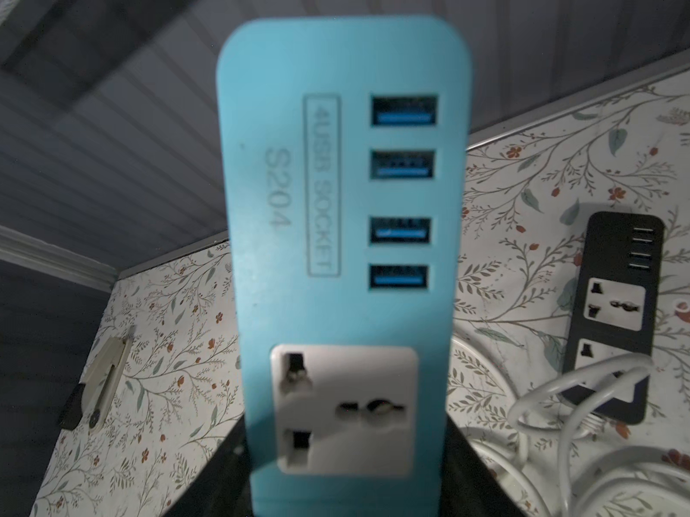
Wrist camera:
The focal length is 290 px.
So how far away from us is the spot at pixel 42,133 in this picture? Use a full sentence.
Relative to the camera, the spot at pixel 42,133 sits at a depth of 0.405 meters.
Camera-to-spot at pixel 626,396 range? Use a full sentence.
Measured from the camera, the spot at pixel 626,396 is 0.203 meters away.
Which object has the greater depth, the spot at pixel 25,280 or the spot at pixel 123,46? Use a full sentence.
In terms of distance to the camera, between the spot at pixel 25,280 and the spot at pixel 123,46 the larger belongs to the spot at pixel 25,280.
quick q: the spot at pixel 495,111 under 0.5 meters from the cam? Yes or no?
yes
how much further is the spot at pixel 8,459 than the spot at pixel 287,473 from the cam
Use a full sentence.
The front-to-back separation from the spot at pixel 287,473 back to the spot at pixel 8,459 is 0.495 meters.
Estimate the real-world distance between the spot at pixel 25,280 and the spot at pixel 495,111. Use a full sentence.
The segment joining the spot at pixel 25,280 and the spot at pixel 495,111 has a length of 0.952 meters.
